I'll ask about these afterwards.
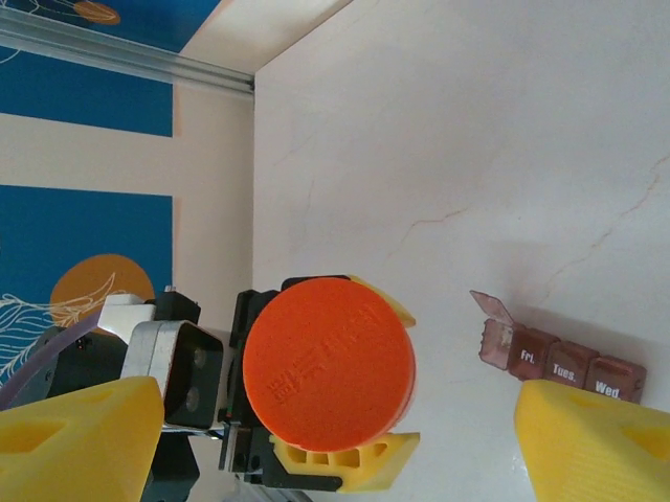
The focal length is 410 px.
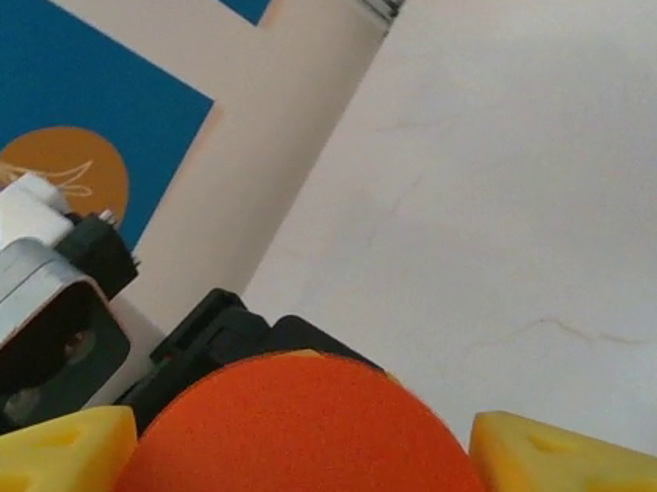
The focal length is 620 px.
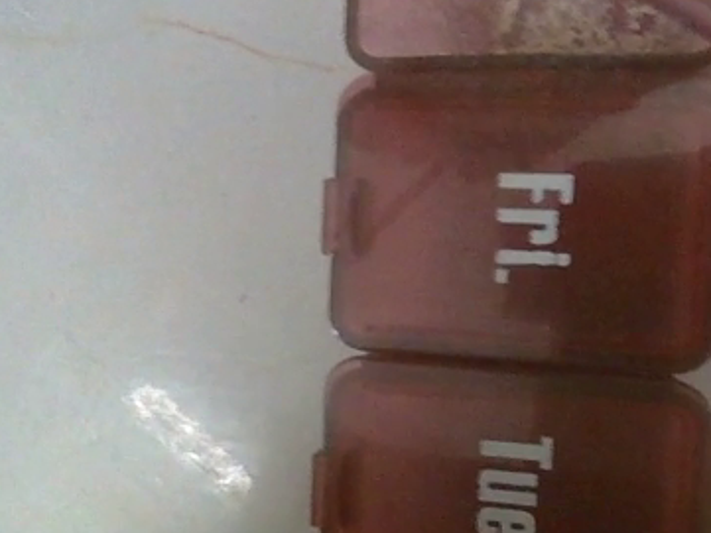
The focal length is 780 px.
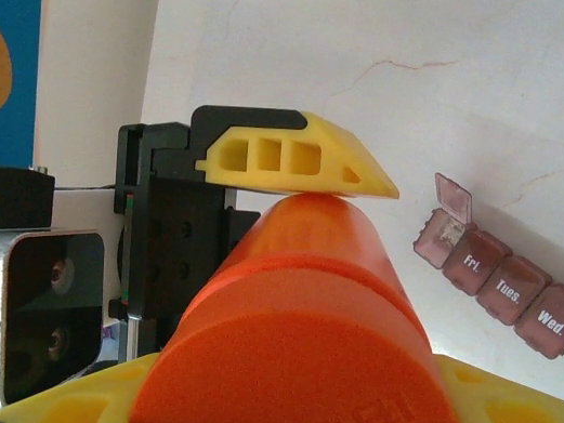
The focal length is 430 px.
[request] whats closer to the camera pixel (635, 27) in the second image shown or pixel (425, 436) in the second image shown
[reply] pixel (425, 436) in the second image shown
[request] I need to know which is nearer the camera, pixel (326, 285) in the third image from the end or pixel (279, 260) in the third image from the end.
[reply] pixel (326, 285) in the third image from the end
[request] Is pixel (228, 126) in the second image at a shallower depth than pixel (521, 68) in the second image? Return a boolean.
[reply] false
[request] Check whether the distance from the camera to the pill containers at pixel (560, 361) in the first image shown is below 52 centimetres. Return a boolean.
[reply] true
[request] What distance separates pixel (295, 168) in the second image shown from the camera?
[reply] 84.1 centimetres
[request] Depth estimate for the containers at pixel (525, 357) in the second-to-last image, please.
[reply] 7.6 centimetres
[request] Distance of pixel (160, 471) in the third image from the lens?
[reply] 10.9 centimetres
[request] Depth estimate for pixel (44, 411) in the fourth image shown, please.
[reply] 6.9 centimetres
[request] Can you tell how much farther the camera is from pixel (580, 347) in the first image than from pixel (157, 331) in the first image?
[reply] 12.6 centimetres
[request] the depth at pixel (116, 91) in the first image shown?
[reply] 69.9 centimetres
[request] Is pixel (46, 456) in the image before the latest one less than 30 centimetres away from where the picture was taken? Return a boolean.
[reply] true
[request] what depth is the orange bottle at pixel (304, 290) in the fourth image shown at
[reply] 6.3 centimetres
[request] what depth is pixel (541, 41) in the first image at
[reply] 33.2 centimetres
